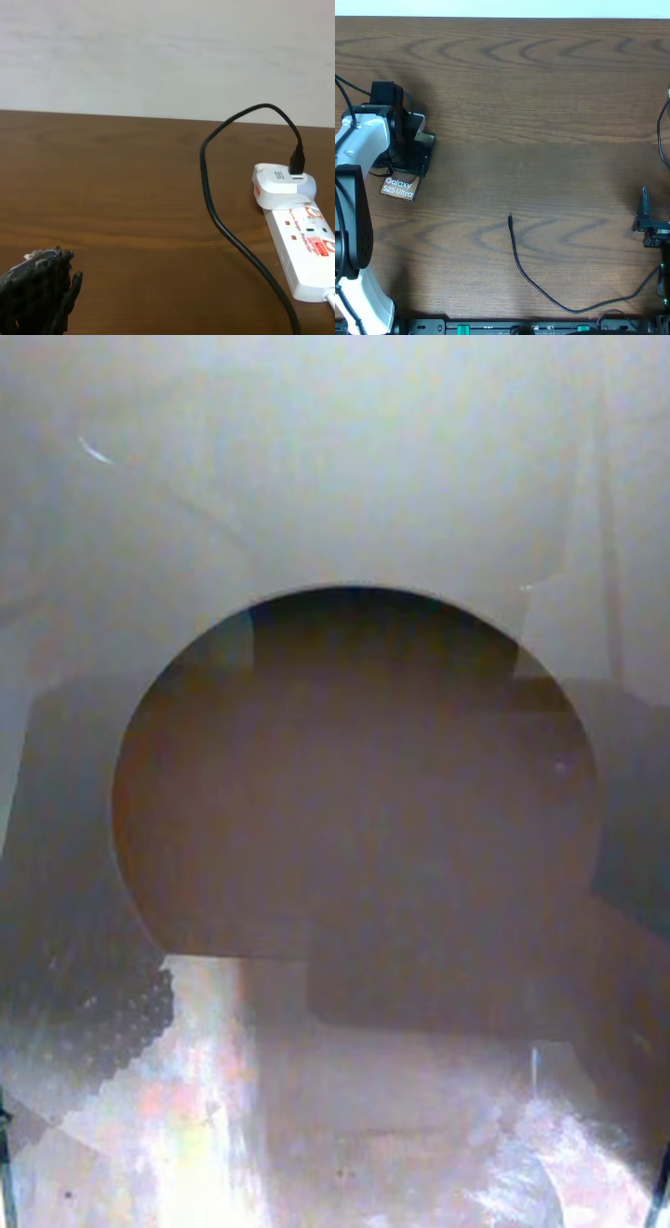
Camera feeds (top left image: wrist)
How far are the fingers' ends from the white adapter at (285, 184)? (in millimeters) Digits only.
261

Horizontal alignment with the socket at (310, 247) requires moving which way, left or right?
right

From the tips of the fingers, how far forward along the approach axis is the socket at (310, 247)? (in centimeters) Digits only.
16.8

